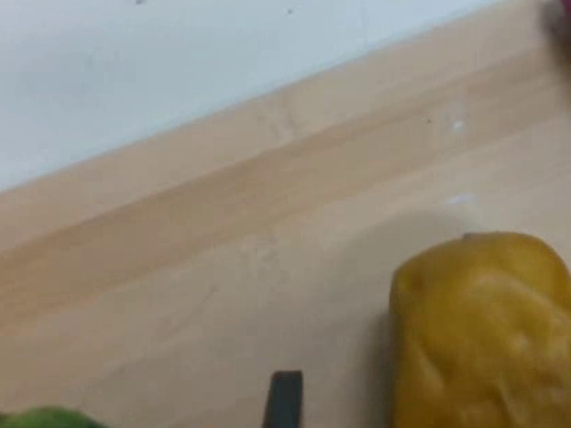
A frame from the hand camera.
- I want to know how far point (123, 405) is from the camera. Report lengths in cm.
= 25.6
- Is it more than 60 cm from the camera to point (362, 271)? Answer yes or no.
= No.
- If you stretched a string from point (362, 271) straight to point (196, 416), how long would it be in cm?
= 6.7
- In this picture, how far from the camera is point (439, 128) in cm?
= 27.2
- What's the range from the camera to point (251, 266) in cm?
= 26.5
